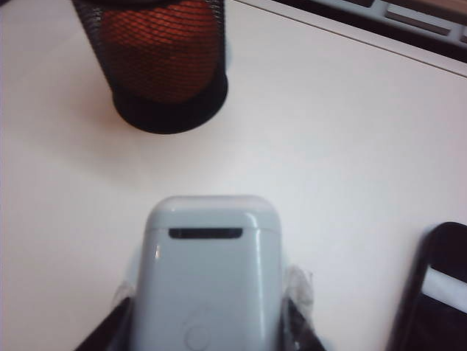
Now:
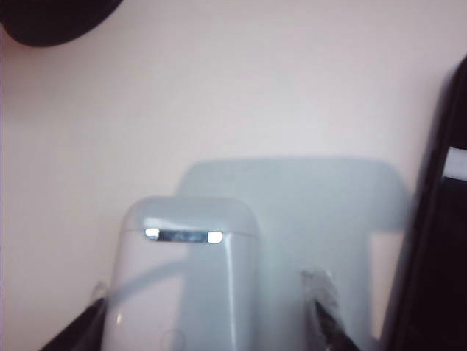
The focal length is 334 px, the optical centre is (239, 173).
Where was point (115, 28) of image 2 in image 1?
[205, 135]
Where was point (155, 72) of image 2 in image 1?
[233, 176]
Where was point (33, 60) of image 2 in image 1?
[136, 140]
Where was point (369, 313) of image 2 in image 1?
out of view
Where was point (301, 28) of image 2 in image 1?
[337, 174]
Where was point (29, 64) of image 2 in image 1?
[132, 142]
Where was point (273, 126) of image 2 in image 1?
[314, 237]
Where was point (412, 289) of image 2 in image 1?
out of view
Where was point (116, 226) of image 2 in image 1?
hidden
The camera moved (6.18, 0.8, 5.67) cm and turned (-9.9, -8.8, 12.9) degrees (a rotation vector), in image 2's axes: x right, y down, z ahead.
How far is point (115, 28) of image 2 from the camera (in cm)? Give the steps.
Match in image 1: (205, 135)
Lens distortion: small
Corrected for the turn = (205, 135) rotated by (9.9, 8.8, -12.9) degrees = (241, 79)
Disparity in x = 241 - 115 = 126 px
Pixels from centre = 241 - 239 = 2 px
Depth = (focal length * move right - pixels from centre * move ahead) / disparity = (334 * 6.18 - 2 * 5.67) / 126 = (2064.12 - 11.34) / 126 = 2052.78 / 126 = 16.3 cm
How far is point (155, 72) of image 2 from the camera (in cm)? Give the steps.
Match in image 1: (233, 176)
Lens distortion: small
Corrected for the turn = (233, 176) rotated by (9.9, 8.8, -12.9) degrees = (279, 113)
Disparity in x = 279 - 155 = 124 px
Pixels from centre = 279 - 239 = 40 px
Depth = (focal length * move right - pixels from centre * move ahead) / disparity = (334 * 6.18 - 40 * 5.67) / 124 = (2064.12 - 226.8) / 124 = 1837.32 / 124 = 14.8 cm
